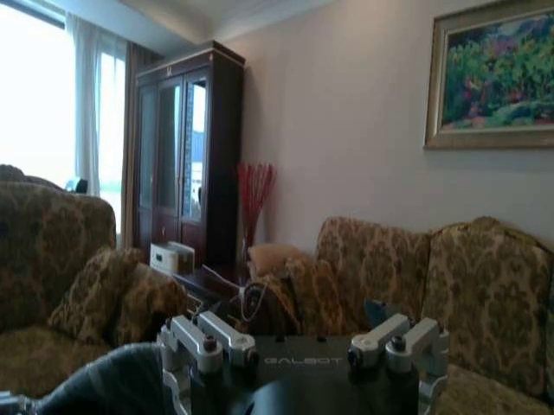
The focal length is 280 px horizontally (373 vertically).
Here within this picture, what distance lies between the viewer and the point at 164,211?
3.230 m

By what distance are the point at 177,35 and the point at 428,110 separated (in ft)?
8.764

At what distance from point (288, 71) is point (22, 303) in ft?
7.590

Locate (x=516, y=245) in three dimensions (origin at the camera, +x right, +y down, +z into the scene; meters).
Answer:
(1.229, 0.130, 1.451)

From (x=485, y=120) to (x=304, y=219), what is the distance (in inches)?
55.26

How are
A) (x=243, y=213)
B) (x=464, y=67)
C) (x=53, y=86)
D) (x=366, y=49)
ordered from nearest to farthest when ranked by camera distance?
(x=464, y=67)
(x=366, y=49)
(x=243, y=213)
(x=53, y=86)

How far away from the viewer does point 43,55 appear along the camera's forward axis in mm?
3095

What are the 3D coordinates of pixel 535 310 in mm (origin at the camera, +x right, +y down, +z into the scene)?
(1238, 361, 1355)

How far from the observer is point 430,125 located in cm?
190.7

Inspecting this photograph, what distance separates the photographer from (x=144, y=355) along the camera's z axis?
0.323 metres

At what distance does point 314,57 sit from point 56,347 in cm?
234.5

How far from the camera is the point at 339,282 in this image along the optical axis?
6.321ft

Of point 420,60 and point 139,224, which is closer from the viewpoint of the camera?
point 420,60

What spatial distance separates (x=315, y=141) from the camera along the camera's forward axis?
247.8 cm

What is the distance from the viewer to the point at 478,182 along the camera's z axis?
5.753 feet

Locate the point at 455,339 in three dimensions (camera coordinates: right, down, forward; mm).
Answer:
(905, 493, 1437)

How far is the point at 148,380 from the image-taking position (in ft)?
1.032

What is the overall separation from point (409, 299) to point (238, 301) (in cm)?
106.4

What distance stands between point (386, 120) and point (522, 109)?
0.780 meters

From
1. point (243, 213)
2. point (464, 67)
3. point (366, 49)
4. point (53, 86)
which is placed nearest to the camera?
point (464, 67)

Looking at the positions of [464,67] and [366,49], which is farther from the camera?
[366,49]

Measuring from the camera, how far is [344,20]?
232.8cm

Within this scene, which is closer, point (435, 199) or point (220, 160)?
point (435, 199)
